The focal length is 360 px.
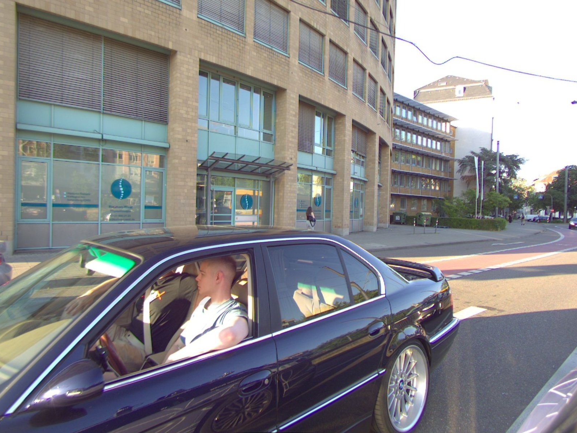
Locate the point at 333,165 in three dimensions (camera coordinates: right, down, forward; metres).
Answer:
(2.62, -2.90, 21.20)

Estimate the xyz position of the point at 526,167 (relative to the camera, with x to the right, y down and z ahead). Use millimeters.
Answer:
(36778, -7360, 56868)

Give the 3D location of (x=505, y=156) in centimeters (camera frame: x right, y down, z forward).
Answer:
(3165, -849, 5353)

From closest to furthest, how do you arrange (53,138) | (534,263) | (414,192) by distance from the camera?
(53,138) < (534,263) < (414,192)

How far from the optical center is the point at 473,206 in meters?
44.0

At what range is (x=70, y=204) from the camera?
11.2 m

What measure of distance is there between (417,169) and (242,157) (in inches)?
1539

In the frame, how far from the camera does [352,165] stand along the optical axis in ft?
76.9

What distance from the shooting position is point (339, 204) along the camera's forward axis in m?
21.1

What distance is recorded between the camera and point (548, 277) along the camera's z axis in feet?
29.9

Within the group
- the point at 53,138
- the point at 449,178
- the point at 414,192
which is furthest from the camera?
the point at 449,178

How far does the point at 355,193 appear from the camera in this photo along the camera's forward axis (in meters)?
26.3

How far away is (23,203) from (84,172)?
6.29 feet

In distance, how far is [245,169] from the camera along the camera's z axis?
15.2m

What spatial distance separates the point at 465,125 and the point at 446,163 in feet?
29.0

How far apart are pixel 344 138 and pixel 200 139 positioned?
967cm

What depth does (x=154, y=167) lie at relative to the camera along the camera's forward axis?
12.9 metres

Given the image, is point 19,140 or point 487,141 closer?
point 19,140

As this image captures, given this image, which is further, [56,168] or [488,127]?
[488,127]

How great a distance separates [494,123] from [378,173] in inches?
1790

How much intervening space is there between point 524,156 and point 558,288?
180 feet

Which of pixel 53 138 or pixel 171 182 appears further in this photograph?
pixel 171 182

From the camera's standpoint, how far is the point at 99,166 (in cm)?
1164
